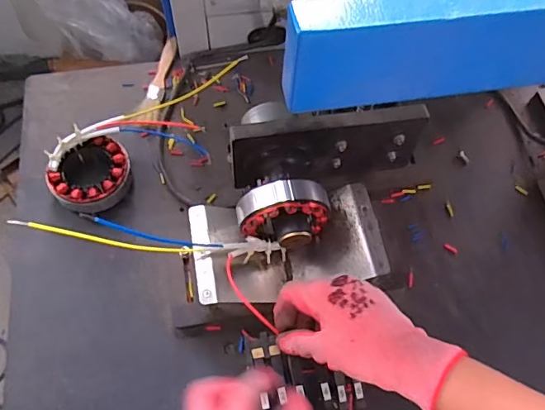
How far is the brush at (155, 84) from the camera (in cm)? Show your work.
Edges: (175, 37), (137, 120)
True span across the view ≈ 11.5 cm
Span in pixels = √((175 − 137)² + (120 − 37)²) = 91 px
Focal length ≈ 490 px
Depth = focal length × true span / span in pixels = 490 × 11.5 / 91 = 61.9 cm
